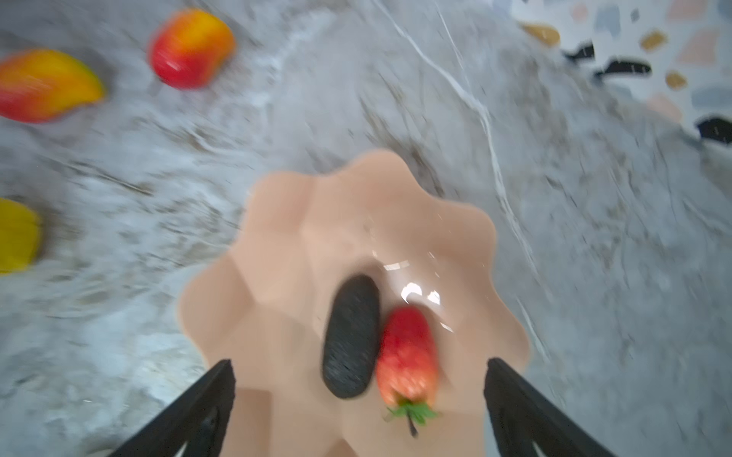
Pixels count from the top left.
1. the point at 225,63 further than 600 mm from cam
No.
2. the point at 233,427 further than 300 mm from cam
No.
3. the point at 352,365 further than 400 mm from cam
No.
4. the point at 278,405 further than 100 mm from cam
Yes.
5. the point at 469,358 further than 100 mm from cam
Yes.
